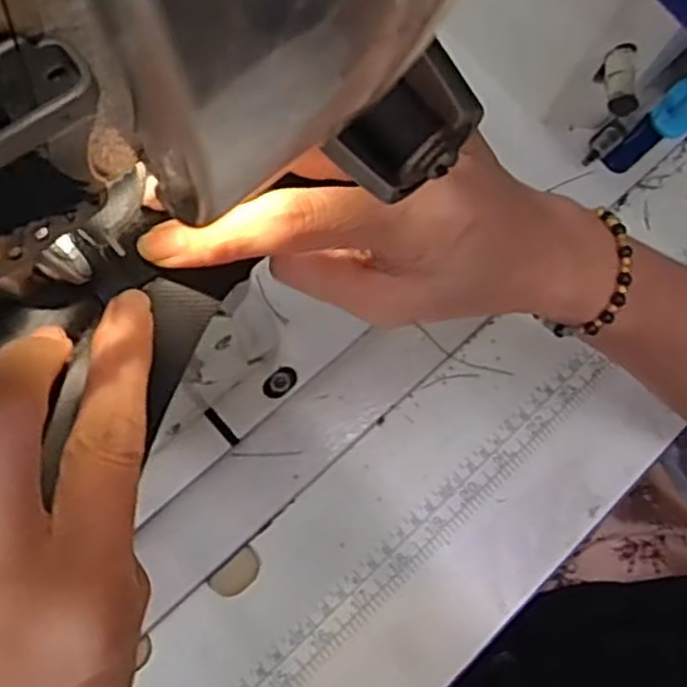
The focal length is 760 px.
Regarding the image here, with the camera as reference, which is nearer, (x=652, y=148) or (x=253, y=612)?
(x=253, y=612)

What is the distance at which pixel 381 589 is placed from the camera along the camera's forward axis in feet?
1.241

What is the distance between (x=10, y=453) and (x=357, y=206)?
97 mm

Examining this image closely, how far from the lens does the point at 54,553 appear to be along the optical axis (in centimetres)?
16.5

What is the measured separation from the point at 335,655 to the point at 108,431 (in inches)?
8.98

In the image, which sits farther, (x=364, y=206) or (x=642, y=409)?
(x=642, y=409)

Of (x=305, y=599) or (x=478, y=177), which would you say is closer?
(x=478, y=177)

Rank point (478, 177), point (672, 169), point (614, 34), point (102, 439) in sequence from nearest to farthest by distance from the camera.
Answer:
point (102, 439)
point (478, 177)
point (614, 34)
point (672, 169)

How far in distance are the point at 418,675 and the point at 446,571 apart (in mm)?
49

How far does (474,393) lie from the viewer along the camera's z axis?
0.410 m

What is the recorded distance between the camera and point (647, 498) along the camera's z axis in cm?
64.6

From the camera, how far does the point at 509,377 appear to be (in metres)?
0.412

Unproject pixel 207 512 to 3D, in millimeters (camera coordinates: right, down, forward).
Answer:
(-66, 82, 386)

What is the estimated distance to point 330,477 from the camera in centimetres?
39.6

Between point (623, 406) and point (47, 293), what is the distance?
311 millimetres

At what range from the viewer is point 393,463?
0.398m

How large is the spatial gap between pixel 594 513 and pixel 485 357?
0.098 meters

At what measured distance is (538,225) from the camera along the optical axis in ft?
0.819

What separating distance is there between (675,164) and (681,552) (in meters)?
0.303

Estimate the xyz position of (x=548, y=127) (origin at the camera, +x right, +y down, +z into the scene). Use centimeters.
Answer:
(12.3, -13.0, 44.6)

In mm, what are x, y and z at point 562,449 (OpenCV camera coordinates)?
(115, 56, 398)

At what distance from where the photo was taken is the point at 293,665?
0.371 m

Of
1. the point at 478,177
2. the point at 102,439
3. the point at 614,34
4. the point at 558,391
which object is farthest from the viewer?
the point at 558,391
